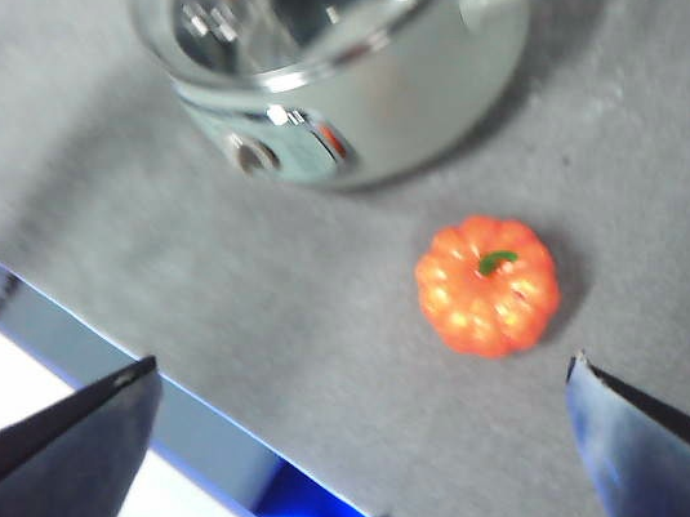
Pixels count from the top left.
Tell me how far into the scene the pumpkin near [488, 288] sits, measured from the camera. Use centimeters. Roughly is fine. 31 cm
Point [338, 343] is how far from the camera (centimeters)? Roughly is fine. 39 cm
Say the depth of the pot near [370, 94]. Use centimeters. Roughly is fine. 32 cm
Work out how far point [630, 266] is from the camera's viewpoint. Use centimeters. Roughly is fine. 34 cm
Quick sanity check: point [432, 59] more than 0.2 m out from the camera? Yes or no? yes
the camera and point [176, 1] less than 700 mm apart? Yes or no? yes
